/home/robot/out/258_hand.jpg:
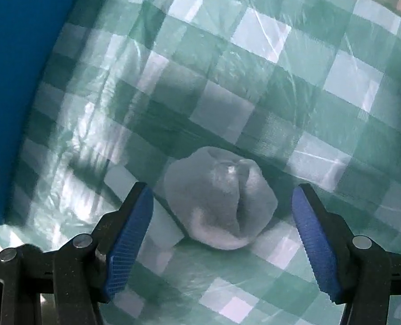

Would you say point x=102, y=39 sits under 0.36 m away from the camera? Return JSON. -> {"answer": true}
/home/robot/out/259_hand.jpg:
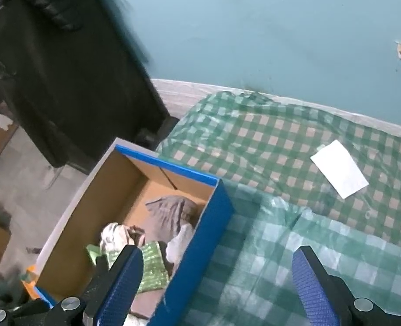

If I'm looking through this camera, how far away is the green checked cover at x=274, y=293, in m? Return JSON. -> {"answer_m": 0.37}
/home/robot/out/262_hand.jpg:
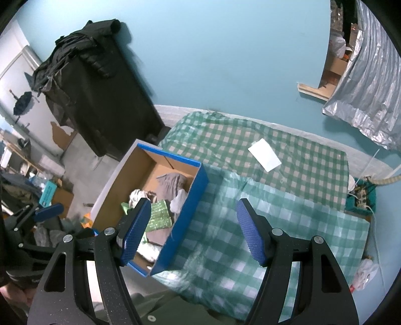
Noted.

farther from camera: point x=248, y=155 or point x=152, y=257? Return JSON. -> {"answer": "point x=248, y=155"}
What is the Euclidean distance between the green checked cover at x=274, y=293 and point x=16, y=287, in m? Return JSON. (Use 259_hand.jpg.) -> {"answer_m": 1.75}
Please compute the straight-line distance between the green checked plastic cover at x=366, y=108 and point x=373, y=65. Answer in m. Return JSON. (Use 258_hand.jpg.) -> {"answer_m": 0.03}
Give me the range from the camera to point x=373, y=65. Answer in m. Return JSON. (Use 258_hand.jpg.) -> {"answer_m": 0.14}
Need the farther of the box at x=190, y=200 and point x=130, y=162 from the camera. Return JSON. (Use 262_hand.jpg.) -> {"answer": "point x=130, y=162"}
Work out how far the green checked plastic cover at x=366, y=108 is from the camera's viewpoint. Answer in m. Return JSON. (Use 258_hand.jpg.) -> {"answer_m": 0.15}
